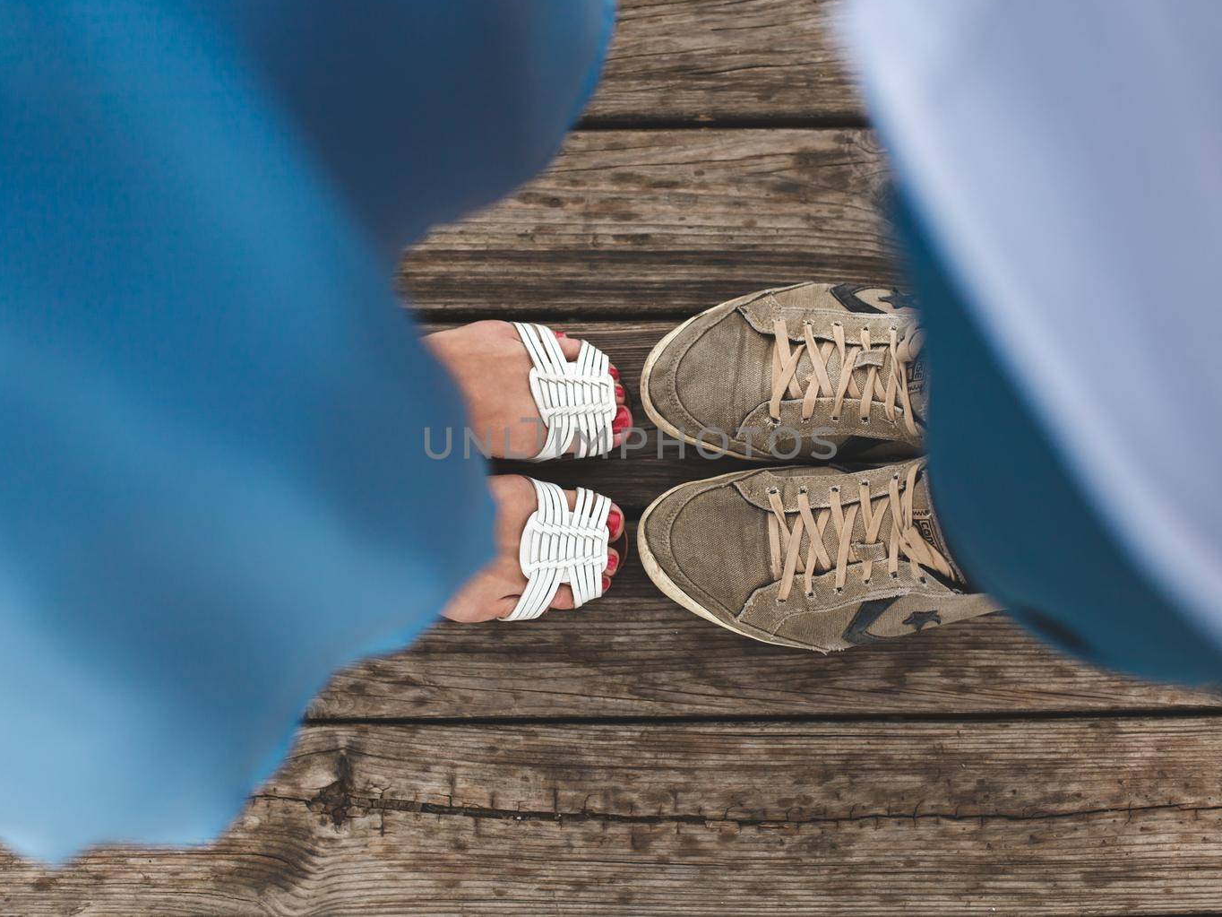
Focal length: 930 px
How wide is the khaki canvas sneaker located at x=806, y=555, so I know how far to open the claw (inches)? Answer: 4.2 inches.
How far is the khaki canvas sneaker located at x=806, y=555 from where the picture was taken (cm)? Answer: 56.2 centimetres.
